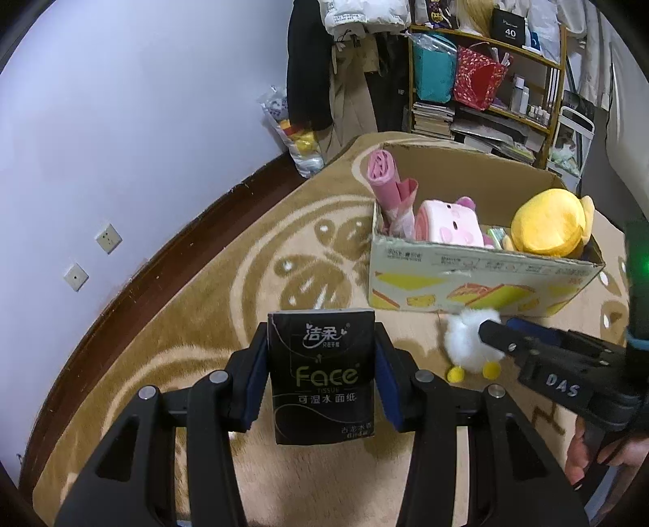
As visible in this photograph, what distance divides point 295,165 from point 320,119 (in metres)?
0.398

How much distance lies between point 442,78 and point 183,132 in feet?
3.450

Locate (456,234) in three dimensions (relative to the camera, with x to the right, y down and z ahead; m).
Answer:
(0.107, -0.024, 0.177)

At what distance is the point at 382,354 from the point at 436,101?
1.140 metres

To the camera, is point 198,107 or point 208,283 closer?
point 208,283

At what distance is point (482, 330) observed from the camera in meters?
0.159

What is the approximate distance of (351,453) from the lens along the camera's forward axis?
0.163 meters

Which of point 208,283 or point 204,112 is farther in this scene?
point 204,112

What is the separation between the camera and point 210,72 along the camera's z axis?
70.1 centimetres

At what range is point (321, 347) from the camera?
0.325 feet

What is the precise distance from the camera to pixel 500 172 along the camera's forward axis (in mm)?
224

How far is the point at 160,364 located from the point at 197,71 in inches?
39.48

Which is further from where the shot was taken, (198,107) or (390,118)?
(390,118)

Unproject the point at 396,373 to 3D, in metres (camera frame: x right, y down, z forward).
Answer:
(0.027, 0.039, 0.080)

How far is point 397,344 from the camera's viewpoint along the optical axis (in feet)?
0.734

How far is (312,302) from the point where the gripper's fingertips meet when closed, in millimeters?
143

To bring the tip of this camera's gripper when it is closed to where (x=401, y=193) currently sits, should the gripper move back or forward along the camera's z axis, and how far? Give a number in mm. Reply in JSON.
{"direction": "forward", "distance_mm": 41}

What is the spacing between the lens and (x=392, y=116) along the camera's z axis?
3.346 ft

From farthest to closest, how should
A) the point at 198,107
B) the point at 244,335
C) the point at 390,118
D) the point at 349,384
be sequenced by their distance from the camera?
the point at 390,118, the point at 198,107, the point at 244,335, the point at 349,384

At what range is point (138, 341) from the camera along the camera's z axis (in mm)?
256

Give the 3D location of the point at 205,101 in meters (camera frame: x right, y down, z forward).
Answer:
(-0.461, -0.651, 0.763)

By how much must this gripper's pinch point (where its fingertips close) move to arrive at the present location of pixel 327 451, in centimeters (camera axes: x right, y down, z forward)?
(0.6, 12.1, 3.5)

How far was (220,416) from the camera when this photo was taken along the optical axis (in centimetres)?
6.0

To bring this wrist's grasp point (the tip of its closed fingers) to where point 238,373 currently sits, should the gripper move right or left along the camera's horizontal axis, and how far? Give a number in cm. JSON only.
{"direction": "left", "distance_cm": 2.9}

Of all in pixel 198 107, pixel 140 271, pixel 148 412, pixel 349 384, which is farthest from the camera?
pixel 140 271

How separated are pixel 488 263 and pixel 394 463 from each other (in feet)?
0.587

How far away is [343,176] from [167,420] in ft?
1.430
